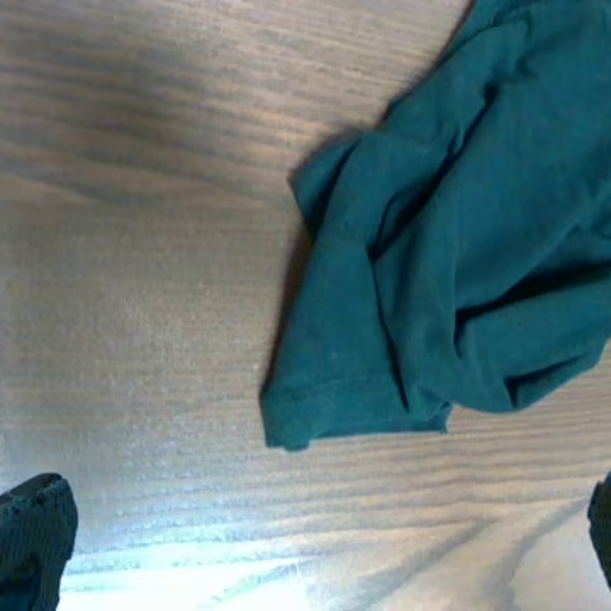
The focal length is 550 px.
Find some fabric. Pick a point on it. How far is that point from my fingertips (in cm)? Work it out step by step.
Where the fingertips would meet: at (329, 501), depth ≈ 9.5 cm
Fabric: at (547, 201), depth ≈ 37.3 cm
Forward = object depth − fingertip depth = 37.3 − 9.5 = 27.8 cm
Right of the fingertips ≈ 14.4 cm
Down from the fingertips ≈ -10.5 cm
Straight-line distance = √(forward² + right² + down²) = √(27.8² + 14.4² + (-10.5)²) = 33.0 cm
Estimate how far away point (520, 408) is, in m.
0.339
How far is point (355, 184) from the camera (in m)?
0.316
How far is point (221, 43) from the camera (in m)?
0.301
